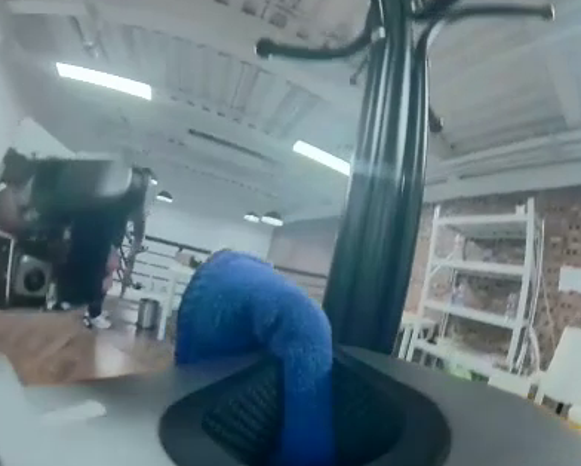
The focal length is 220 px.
- Quick one: the blue cloth @ 303,374 or the spot at 449,88, which is farther out from the camera?
- The spot at 449,88
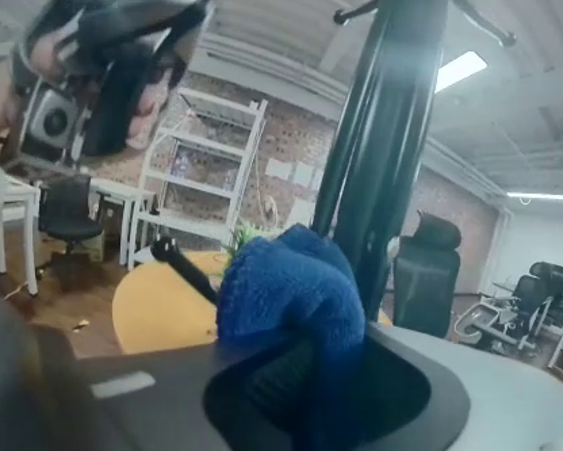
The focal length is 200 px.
- Quick one: the spot at 506,149 or the spot at 525,129, which is farther out from the camera?
- The spot at 506,149
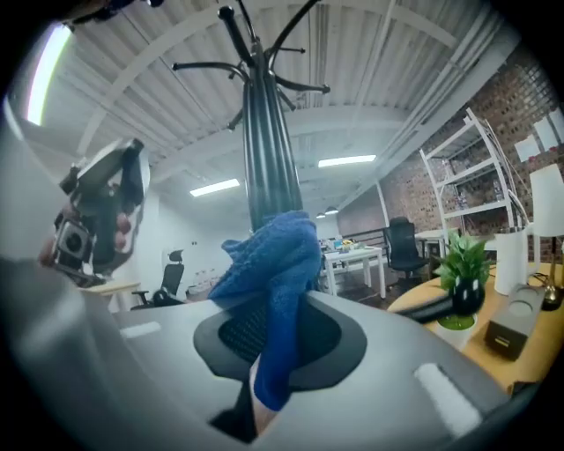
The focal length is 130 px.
- Quick one: the spot at 366,178 or the cloth @ 275,265, which is farther out from the camera?
- The spot at 366,178
